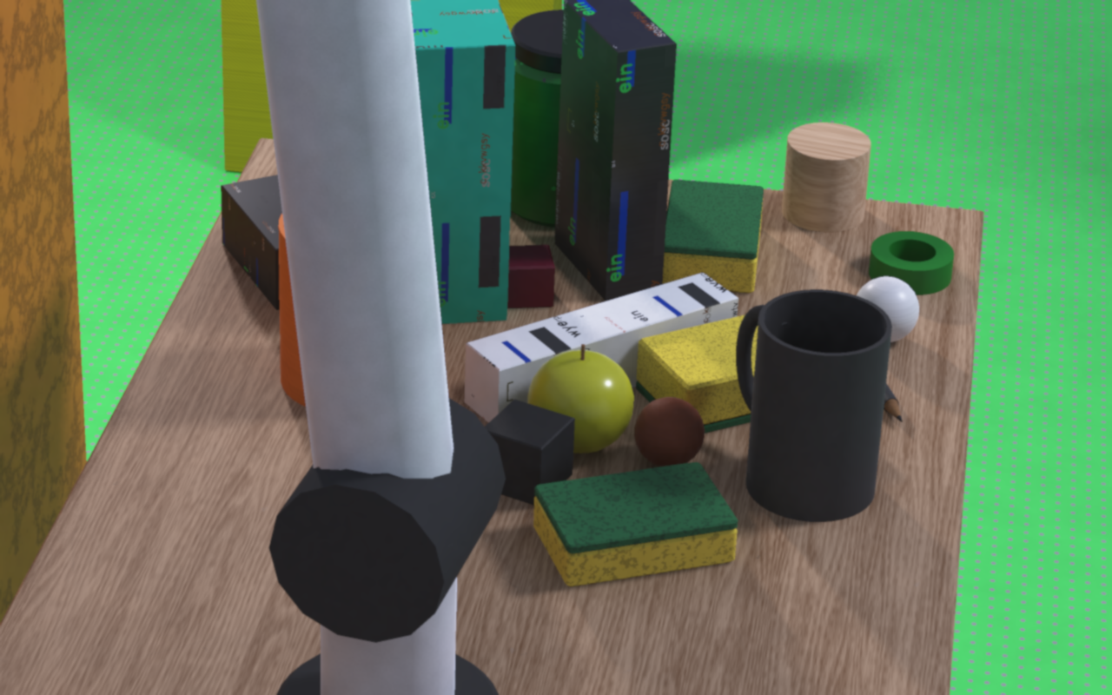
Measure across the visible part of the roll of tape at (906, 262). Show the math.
Real size ≈ 5.6 cm
Edge pixels: (869, 258), (952, 267)
Size in pixels = sqrt((952 - 869)^2 + (267 - 258)^2) = 83 px
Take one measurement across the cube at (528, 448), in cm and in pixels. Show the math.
Real size ≈ 5.7 cm
Edge pixels: (513, 497), (542, 407)
Size in pixels = sqrt((542 - 513)^2 + (497 - 407)^2) = 95 px
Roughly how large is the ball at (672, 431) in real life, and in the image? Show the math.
Real size ≈ 4.2 cm
Edge pixels: (634, 431), (704, 431)
Size in pixels = 704 - 634 = 70 px
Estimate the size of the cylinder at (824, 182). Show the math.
Real size ≈ 7.9 cm
Edge pixels: (821, 231), (830, 122)
Size in pixels = sqrt((830 - 821)^2 + (231 - 122)^2) = 109 px
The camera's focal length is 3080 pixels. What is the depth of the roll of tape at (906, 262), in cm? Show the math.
Depth = focal length * real size / size in pixels = 3080 * 5.6 / 83 = 207.8 cm
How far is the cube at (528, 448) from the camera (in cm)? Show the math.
Depth = focal length * real size / size in pixels = 3080 * 5.7 / 95 = 184.8 cm
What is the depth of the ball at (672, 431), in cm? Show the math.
Depth = focal length * real size / size in pixels = 3080 * 4.2 / 70 = 184.8 cm
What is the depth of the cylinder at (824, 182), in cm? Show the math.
Depth = focal length * real size / size in pixels = 3080 * 7.9 / 109 = 223.2 cm
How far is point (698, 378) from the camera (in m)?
1.891
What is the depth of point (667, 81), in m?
1.978
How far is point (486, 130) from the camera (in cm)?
194.4
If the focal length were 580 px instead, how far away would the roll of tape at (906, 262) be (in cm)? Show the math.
Depth = focal length * real size / size in pixels = 580 * 5.6 / 83 = 39.1 cm
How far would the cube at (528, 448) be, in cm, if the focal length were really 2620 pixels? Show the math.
Depth = focal length * real size / size in pixels = 2620 * 5.7 / 95 = 157.2 cm
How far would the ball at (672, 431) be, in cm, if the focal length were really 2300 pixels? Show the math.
Depth = focal length * real size / size in pixels = 2300 * 4.2 / 70 = 138.0 cm
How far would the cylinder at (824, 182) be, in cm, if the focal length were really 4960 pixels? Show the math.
Depth = focal length * real size / size in pixels = 4960 * 7.9 / 109 = 359.5 cm
